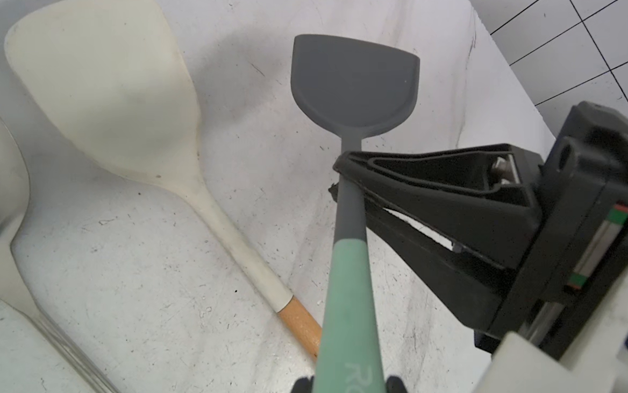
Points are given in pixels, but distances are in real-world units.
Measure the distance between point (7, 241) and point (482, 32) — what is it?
0.577m

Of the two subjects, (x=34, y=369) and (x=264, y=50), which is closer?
(x=34, y=369)

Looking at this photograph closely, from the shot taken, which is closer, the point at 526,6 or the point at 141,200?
the point at 141,200

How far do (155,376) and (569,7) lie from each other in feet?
2.139

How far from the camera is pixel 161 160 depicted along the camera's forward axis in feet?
0.846

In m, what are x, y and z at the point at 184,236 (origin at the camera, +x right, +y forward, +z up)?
(-0.090, 0.262, -0.026)

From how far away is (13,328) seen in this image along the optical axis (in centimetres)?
20.9

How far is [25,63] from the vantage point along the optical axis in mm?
202

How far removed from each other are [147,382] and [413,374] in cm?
22.0

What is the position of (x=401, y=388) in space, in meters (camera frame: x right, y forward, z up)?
(0.022, 0.088, -0.044)

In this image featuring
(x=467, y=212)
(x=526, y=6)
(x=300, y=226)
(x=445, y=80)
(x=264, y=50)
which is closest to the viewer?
(x=467, y=212)

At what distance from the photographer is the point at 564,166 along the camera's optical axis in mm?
117

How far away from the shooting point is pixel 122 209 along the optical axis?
247 mm

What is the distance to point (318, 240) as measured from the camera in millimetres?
312

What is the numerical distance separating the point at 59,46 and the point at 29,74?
22mm

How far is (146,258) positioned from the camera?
24.7 cm

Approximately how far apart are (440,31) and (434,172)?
382 millimetres

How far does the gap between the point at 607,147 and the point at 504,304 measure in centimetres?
6.0

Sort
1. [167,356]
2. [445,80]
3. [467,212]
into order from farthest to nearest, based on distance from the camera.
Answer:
[445,80] > [167,356] > [467,212]

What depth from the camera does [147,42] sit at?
24.5 cm

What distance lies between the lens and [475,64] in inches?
19.32

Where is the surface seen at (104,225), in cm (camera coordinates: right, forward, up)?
(-13.3, 24.0, -1.7)

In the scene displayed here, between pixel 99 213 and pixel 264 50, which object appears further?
pixel 264 50
